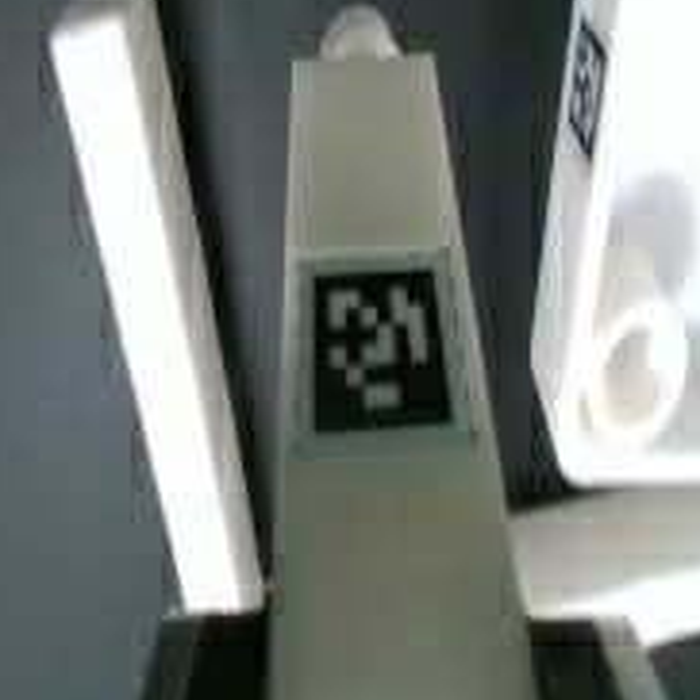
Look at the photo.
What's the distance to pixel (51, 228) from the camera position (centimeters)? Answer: It's about 21.4 centimeters away.
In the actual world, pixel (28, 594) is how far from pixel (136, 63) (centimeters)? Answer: They're about 16.4 centimeters apart.
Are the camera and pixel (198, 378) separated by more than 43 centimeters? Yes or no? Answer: no
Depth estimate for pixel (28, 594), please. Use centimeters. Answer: Somewhere near 26.8 centimeters.
